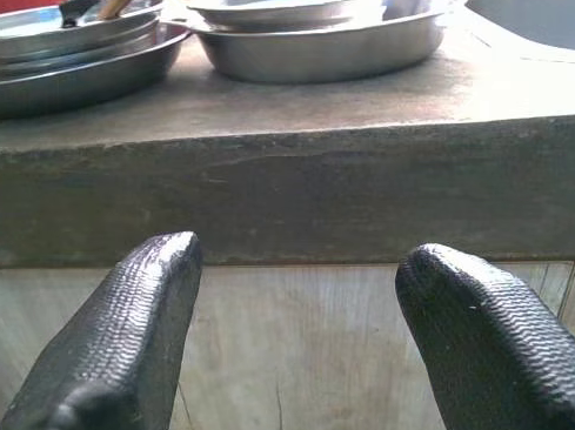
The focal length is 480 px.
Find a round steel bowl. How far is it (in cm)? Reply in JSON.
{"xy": [358, 48], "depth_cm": 26.7}
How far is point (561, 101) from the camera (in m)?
0.220
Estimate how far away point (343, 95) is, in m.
0.261
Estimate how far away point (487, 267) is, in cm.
8.3
